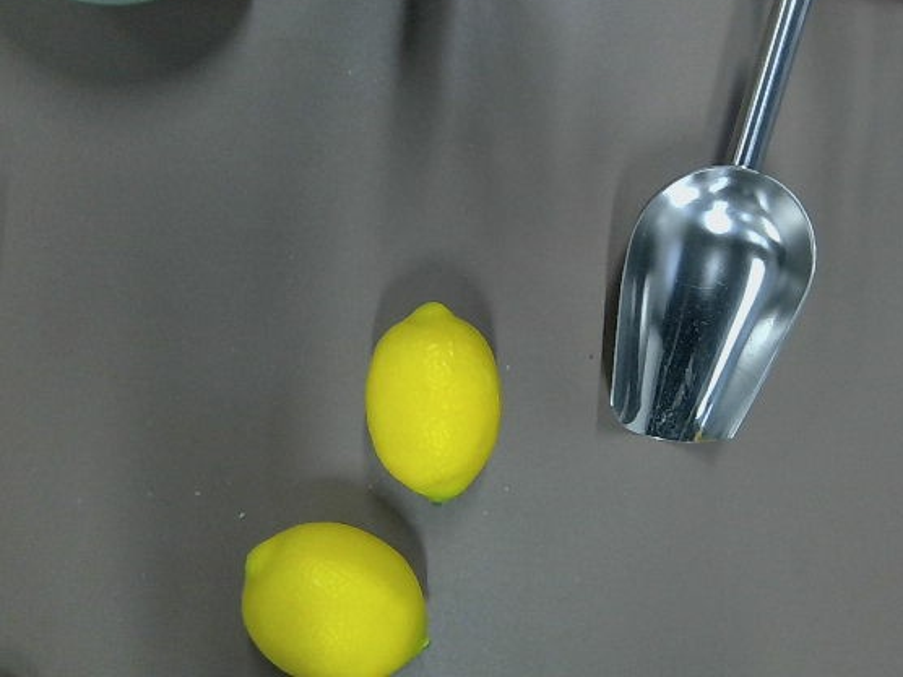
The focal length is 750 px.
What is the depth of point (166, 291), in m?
0.377
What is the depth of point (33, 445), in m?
0.365
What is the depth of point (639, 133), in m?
0.415
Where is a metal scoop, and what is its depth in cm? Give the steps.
Pixel: (720, 262)
Endpoints: (668, 188), (814, 249)
Apparent size = √((814 − 668)² + (249 − 188)²) = 158 px
Real size ≈ 8.1 cm
Distance = focal length × real size / apparent size = 750 × 8.1 / 158 = 38.4 cm
